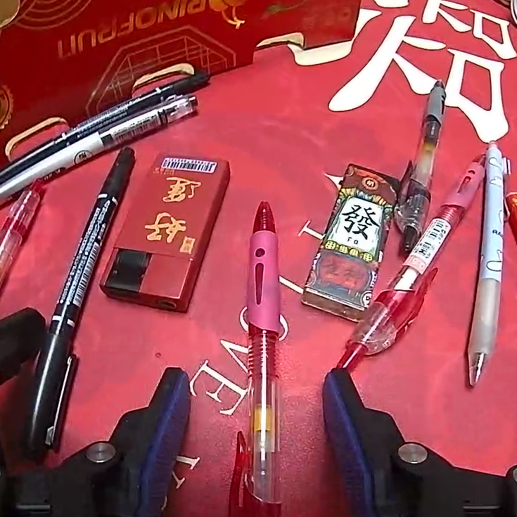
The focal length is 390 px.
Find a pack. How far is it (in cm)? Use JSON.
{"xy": [351, 239], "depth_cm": 14.2}
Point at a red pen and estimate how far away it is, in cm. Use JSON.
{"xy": [414, 258], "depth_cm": 13.9}
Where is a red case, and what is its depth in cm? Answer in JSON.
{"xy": [165, 232], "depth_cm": 14.3}
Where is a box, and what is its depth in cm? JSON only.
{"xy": [124, 36], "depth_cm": 16.0}
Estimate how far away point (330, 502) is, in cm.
10.8
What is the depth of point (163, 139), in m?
0.183
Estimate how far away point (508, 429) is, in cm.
11.6
